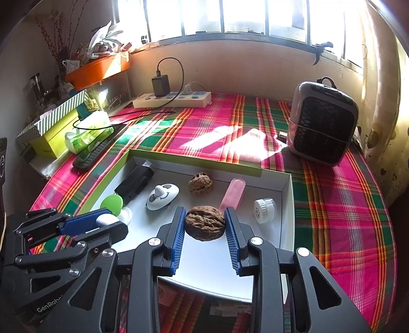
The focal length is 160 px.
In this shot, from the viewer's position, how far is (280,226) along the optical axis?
6.31 inches

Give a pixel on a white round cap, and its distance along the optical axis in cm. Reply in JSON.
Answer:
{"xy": [264, 211], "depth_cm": 15.1}

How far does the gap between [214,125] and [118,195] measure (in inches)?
9.26

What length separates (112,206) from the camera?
160mm

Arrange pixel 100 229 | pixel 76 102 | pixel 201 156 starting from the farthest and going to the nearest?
pixel 76 102 → pixel 201 156 → pixel 100 229

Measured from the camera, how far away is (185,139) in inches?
11.70

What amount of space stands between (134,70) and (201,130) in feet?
1.51

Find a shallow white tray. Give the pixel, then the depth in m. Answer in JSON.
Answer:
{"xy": [286, 205], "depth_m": 0.162}

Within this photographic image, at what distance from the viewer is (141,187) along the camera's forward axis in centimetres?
20.6

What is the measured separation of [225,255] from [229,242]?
0.227 ft

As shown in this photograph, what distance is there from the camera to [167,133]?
31.8 centimetres

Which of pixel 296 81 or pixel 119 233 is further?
pixel 296 81

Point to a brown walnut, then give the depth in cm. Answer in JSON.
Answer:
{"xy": [205, 223], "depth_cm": 10.2}

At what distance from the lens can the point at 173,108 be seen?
1.371 ft

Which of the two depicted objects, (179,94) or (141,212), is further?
(179,94)

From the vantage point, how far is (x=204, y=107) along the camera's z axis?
403 millimetres

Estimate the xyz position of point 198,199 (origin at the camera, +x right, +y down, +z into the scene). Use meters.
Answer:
(-0.005, 0.035, 0.198)

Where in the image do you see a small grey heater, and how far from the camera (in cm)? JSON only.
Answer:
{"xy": [322, 123], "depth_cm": 17.7}

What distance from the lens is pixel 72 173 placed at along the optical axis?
25.9 cm

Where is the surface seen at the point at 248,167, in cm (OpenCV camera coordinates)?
(5.4, -0.5, 18.4)

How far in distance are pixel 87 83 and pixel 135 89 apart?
22.8 cm
